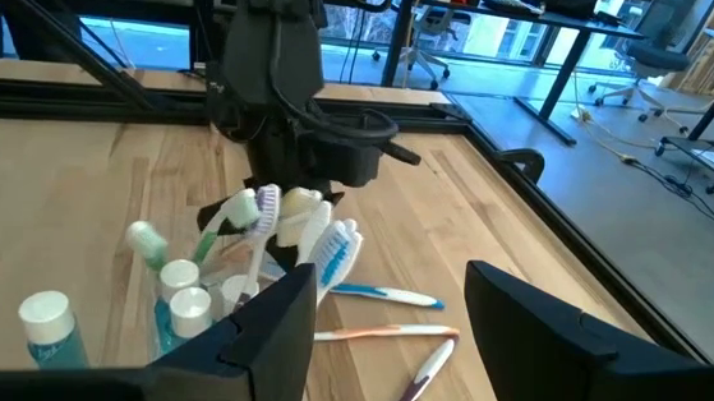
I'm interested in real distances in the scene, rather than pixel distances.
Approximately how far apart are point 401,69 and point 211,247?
9.915ft

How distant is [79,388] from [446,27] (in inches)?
137.96

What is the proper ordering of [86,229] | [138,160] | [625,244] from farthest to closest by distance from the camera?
[625,244]
[138,160]
[86,229]

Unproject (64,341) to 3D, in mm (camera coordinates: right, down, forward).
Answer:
(-167, 81, 233)

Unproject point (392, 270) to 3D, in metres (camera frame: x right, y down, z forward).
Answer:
(0.037, 0.072, 0.428)

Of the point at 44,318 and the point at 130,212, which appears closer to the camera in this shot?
the point at 44,318

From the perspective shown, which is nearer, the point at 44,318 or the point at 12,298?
the point at 44,318

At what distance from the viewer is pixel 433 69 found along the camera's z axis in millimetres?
3587

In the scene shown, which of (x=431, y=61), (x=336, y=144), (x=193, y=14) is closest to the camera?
(x=336, y=144)

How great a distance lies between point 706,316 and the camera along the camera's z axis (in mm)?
1774

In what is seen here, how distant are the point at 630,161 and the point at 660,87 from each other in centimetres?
199.5

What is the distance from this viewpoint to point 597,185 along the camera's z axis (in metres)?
2.577

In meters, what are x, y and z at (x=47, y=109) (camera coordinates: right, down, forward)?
(-0.387, -0.114, 0.514)

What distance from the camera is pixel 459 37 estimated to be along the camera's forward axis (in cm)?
361.6

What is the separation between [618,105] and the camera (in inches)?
155.97

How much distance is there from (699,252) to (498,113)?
161.4cm

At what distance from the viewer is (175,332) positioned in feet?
0.780

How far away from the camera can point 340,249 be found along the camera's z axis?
0.207 meters

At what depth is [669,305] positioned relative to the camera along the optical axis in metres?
1.781

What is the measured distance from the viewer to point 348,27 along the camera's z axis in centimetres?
336.9

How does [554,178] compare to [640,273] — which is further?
[554,178]

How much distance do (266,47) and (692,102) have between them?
5162 mm

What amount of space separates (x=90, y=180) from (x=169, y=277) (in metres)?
0.274
